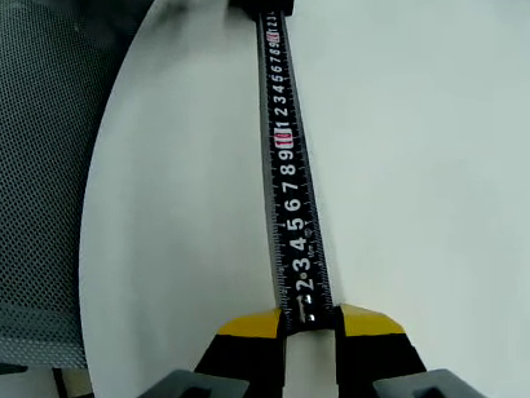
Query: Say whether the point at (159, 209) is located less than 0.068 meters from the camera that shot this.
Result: no
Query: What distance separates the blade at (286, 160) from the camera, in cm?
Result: 14.4 centimeters
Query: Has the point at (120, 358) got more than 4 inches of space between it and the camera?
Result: yes
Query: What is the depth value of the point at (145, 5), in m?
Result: 0.285 meters
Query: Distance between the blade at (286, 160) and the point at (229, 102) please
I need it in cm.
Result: 6.9 centimeters
